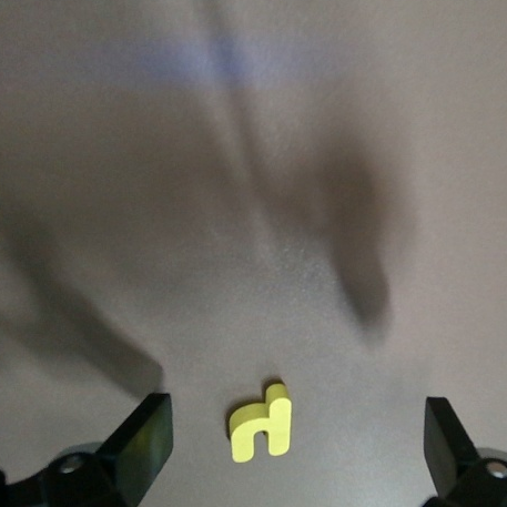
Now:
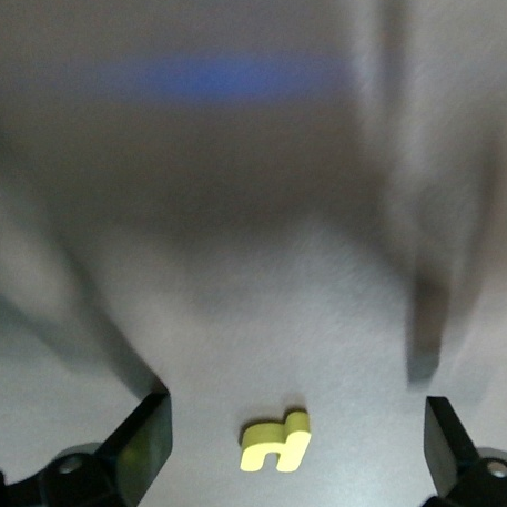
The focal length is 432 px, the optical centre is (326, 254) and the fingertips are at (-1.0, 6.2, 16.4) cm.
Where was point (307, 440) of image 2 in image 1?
[290, 411]
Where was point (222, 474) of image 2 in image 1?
[215, 467]
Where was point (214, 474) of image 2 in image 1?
[208, 466]
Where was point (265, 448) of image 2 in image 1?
[252, 427]
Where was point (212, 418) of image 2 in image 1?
[195, 406]
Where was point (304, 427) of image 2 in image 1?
[283, 396]
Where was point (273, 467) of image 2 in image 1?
[265, 451]
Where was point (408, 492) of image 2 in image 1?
[410, 465]
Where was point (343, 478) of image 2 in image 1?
[340, 460]
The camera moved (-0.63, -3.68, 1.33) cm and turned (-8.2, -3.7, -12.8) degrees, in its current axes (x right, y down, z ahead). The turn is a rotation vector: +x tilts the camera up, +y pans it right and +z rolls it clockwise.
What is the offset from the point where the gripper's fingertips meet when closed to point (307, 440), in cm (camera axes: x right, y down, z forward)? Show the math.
Match in image 1: (290, 411)
Lens distortion: small
Corrected for the turn = (290, 411) rotated by (8.2, 3.7, 12.8) degrees = (293, 336)
Disparity in y = 336 − 440 = -104 px
Pixels from centre = 336 − 254 = 82 px
Depth = (focal length × move down − pixels from centre × move ahead) ÷ disparity = (432 × (-3.68) − 82 × 1.33) ÷ (-104) = (-1589.76 − 109.06) ÷ (-104) = -1698.82 ÷ (-104) = 16.3 cm
Right of the camera = (x − centre x) × depth ÷ focal length = (307 − 326) × 16.3 ÷ 432 = -0.7 cm
Down from the camera = (y − centre y) × depth ÷ focal length = (440 − 254) × 16.3 ÷ 432 = 7.0 cm
From the fingertips = (right, down, depth) − fingertips = (-0.7, 7.0, 16.3) − (-1.0, 6.2, 16.4) = (0.3, 0.8, -0.1) cm
Between the fingers? yes
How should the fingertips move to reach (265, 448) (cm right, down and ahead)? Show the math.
Match in image 1: (252, 427)
Lens distortion: small
Corrected for the turn = (252, 427) rotated by (8.2, 3.7, 12.8) degrees = (255, 341)
Disparity in y = 341 − 448 = -107 px
Pixels from centre = 341 − 254 = 87 px
Depth = (focal length × move down − pixels from centre × move ahead) ÷ disparity = (432 × (-3.68) − 87 × 1.33) ÷ (-107) = (-1589.76 − 115.71) ÷ (-107) = -1705.47 ÷ (-107) = 15.9 cm
Right of the camera = (x − centre x) × depth ÷ focal length = (265 − 326) × 15.9 ÷ 432 = -2.2 cm
Down from the camera = (y − centre y) × depth ÷ focal length = (448 − 254) × 15.9 ÷ 432 = 7.1 cm
From the fingertips = (right, down, depth) − fingertips = (-2.2, 7.1, 15.9) − (-1.0, 6.2, 16.4) = (-1.2, 0.9, -0.5) cm
Between the fingers? yes
